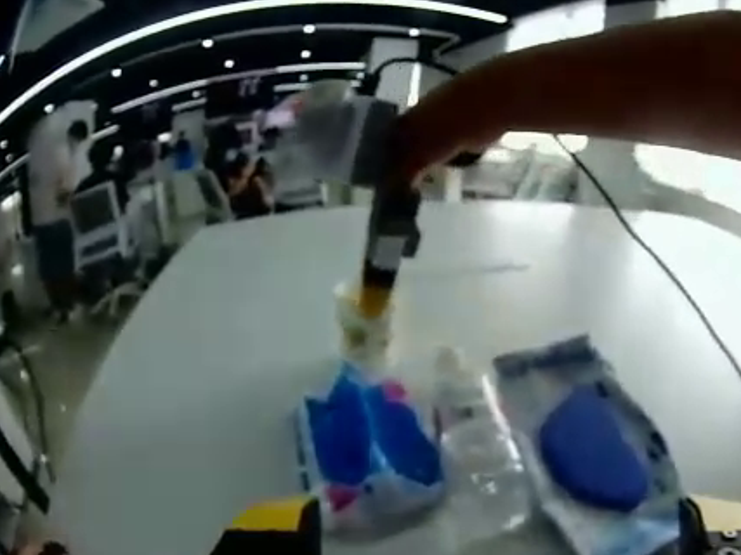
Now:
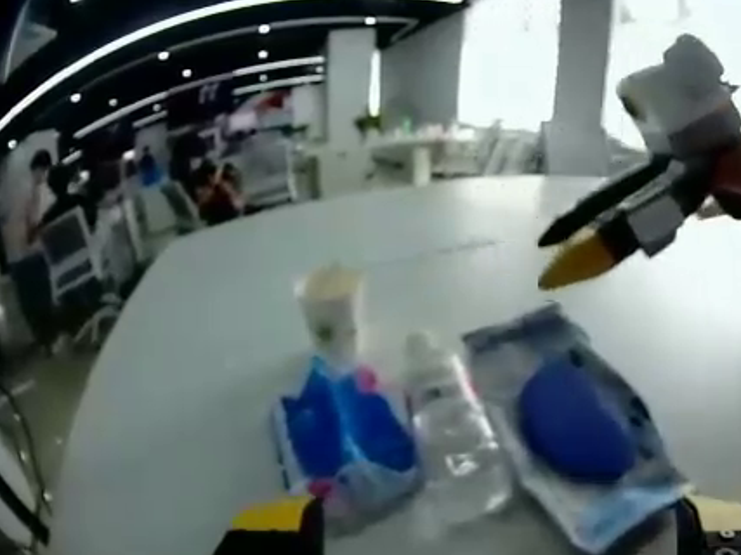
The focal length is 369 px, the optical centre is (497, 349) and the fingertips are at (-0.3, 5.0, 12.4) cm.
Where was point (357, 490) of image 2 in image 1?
[380, 499]
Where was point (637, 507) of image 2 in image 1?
[650, 537]
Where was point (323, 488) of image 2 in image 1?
[346, 494]
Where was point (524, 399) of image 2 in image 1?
[550, 426]
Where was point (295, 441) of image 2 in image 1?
[318, 444]
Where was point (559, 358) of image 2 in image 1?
[586, 388]
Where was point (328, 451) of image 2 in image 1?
[354, 459]
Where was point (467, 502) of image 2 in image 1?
[488, 520]
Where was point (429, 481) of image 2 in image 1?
[452, 497]
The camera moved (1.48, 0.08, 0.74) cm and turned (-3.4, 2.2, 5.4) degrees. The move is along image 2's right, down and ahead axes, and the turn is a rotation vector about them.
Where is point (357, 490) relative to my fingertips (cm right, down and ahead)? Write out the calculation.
Same point in image 1: (380, 499)
Lens distortion: too large to triangulate
Depth by eye ≈ 21.3 cm
Right of the camera ≈ -9.0 cm
Down from the camera ≈ 9.0 cm
Offset = (right, down, depth) - fingertips = (-9.0, 9.0, 21.3) - (-0.3, 5.0, 12.4) = (-8.7, 4.0, 8.9) cm
Would the fingertips close on that exact spot? no
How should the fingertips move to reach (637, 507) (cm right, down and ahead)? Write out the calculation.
Same point in image 1: (650, 537)
Lens distortion: too large to triangulate
Depth by eye ≈ 22.0 cm
Right of the camera ≈ 9.5 cm
Down from the camera ≈ 10.7 cm
Offset = (right, down, depth) - fingertips = (9.5, 10.7, 22.0) - (-0.3, 5.0, 12.4) = (9.8, 5.7, 9.6) cm
Would the fingertips close on that exact spot? no
